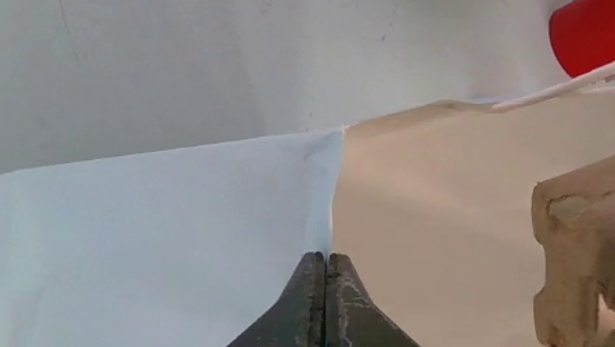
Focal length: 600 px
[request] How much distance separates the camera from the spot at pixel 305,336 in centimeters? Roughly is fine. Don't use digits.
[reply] nine centimetres
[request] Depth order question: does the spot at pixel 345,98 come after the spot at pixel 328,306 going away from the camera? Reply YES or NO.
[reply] YES
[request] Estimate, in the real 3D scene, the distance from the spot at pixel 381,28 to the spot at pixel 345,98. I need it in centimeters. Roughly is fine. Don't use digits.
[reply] ten centimetres
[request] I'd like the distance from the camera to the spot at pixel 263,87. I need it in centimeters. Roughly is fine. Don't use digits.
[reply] fifty centimetres
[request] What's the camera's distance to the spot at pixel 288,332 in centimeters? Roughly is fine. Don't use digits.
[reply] nine centimetres
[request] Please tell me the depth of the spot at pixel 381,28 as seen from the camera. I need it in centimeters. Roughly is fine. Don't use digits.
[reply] fifty-nine centimetres
